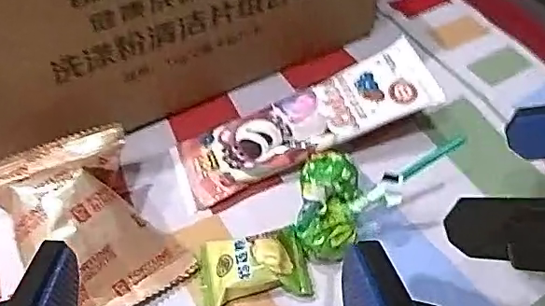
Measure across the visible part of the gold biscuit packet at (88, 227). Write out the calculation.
Actual size: about 7.4 cm
Endpoints: (43, 146), (133, 305)
Size in the image = sqrt((133 - 43)^2 + (305 - 146)^2) = 183 px
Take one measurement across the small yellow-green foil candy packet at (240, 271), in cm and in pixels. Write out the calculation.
Actual size: about 4.2 cm
Endpoints: (200, 278), (305, 261)
Size in the image = sqrt((305 - 200)^2 + (278 - 261)^2) = 106 px
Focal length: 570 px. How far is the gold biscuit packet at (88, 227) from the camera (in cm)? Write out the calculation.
Distance = focal length * actual size / size in the image = 570 * 7.4 / 183 = 23.0 cm
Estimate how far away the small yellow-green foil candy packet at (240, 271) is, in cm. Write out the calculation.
Distance = focal length * actual size / size in the image = 570 * 4.2 / 106 = 22.6 cm
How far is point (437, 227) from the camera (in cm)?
23.3
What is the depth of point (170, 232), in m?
0.245
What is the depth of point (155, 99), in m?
0.279
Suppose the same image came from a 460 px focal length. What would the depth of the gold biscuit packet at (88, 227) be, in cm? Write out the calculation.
Distance = focal length * actual size / size in the image = 460 * 7.4 / 183 = 18.6 cm
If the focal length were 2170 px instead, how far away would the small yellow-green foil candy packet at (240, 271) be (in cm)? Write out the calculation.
Distance = focal length * actual size / size in the image = 2170 * 4.2 / 106 = 86.0 cm
